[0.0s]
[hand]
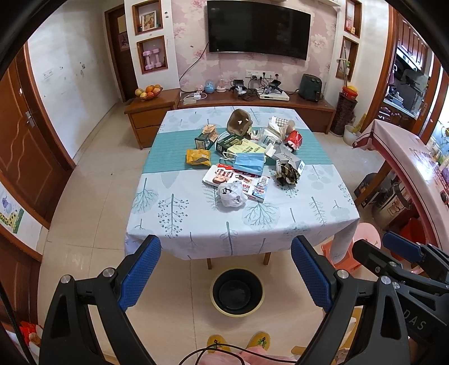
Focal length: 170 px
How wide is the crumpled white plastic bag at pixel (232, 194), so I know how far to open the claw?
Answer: 5.7cm.
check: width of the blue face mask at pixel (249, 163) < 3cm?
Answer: No.
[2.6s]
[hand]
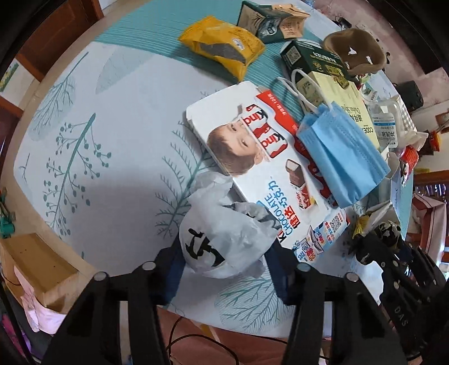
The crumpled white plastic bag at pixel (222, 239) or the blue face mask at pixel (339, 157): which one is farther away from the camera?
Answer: The blue face mask.
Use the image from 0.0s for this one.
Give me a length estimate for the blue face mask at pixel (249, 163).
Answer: 8.7cm.
